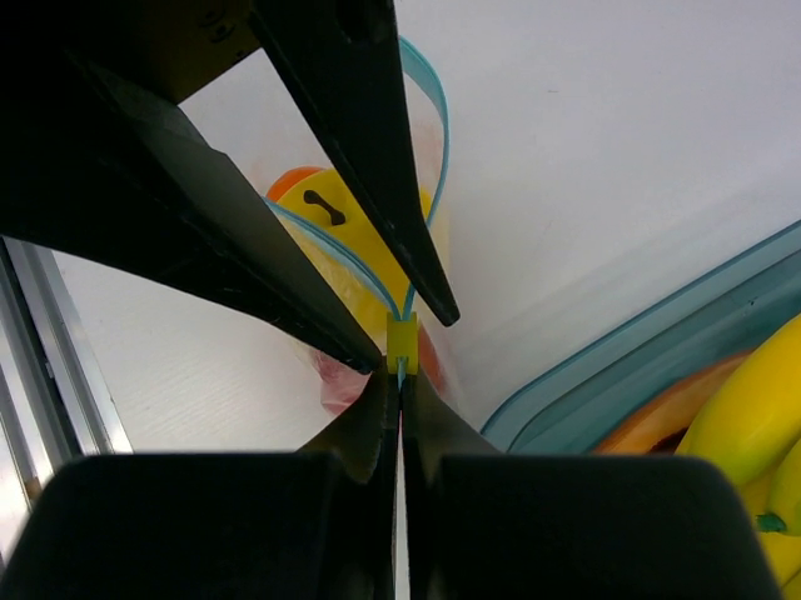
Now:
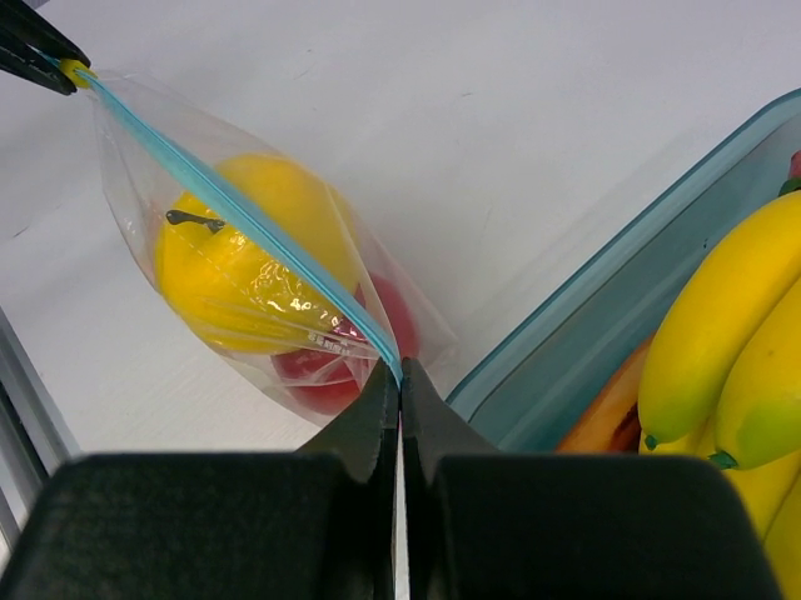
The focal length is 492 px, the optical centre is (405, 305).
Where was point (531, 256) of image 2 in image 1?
[581, 274]
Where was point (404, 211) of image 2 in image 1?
[466, 199]
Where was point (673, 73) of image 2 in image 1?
[752, 127]
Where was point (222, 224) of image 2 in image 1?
hidden
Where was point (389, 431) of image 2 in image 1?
on the gripper
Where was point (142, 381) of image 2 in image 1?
[166, 308]
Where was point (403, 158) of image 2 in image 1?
[474, 143]
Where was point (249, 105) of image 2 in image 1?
hidden
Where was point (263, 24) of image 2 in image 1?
out of view
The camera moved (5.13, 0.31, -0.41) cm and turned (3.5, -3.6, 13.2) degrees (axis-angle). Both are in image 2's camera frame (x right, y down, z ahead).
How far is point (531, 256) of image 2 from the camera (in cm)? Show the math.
Match in image 1: (581, 274)
Lens distortion: small
Without the rotation = (581, 274) rotated by (-3.5, 3.6, -13.2) degrees = (607, 260)
Parallax in x = 607 − 531 = 76 px
Pixels from centre = 607 − 405 = 202 px
Depth = (focal length × move right − pixels from centre × move ahead) ÷ parallax = (492 × 5.13 − 202 × (-0.41)) ÷ 76 = (2523.96 − (-82.82)) ÷ 76 = 2606.78 ÷ 76 = 34.3 cm
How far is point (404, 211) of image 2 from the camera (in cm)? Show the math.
Match in image 1: (466, 199)
Lens distortion: small
Without the rotation = (466, 199) rotated by (-3.5, 3.6, -13.2) degrees = (474, 215)
Parallax in x = 474 − 404 = 70 px
Pixels from centre = 474 − 405 = 69 px
Depth = (focal length × move right − pixels from centre × move ahead) ÷ parallax = (492 × 5.13 − 69 × (-0.41)) ÷ 70 = (2523.96 − (-28.29)) ÷ 70 = 2552.25 ÷ 70 = 36.5 cm
